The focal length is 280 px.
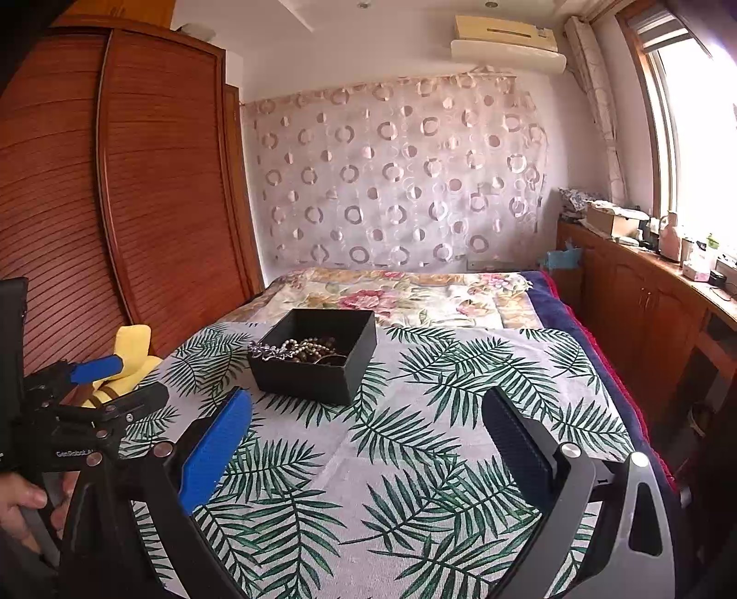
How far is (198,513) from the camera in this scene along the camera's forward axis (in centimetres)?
17.4

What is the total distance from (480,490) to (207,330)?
0.543 metres

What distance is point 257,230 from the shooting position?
2273 millimetres

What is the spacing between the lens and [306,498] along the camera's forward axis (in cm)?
20.0

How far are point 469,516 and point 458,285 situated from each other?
122.2 cm

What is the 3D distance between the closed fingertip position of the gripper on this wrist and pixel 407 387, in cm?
20.4

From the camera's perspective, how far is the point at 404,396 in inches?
12.13

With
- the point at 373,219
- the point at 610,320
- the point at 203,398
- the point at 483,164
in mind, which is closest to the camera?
the point at 203,398

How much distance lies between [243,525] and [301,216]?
2244 millimetres

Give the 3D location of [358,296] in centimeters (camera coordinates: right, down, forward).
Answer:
(-4.1, -6.9, 132.2)

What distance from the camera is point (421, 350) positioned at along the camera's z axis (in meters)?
0.385

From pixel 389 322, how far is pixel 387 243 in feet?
4.010

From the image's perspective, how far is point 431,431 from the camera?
25.6cm

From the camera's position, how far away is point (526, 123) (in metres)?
1.481

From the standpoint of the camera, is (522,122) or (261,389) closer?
(261,389)

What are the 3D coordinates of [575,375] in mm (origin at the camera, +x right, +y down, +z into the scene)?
(262, 82, 280)

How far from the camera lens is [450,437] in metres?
0.247

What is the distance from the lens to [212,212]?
3.677 ft

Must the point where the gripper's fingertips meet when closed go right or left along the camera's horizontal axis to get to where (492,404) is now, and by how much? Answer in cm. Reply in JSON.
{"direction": "right", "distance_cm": 4.7}

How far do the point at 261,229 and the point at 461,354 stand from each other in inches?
90.41

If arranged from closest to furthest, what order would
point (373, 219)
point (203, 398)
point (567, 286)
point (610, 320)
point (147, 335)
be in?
point (203, 398) < point (147, 335) < point (610, 320) < point (567, 286) < point (373, 219)

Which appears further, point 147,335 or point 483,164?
point 483,164

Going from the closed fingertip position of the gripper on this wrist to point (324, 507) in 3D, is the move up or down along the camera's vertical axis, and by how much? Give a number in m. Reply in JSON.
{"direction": "down", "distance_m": 0.126}

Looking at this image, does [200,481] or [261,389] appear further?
[261,389]

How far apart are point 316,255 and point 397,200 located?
2.631 feet

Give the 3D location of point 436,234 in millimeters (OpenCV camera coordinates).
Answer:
(518, -570, 2033)

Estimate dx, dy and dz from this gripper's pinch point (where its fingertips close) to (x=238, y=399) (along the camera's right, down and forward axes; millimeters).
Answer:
(-51, -2, -30)
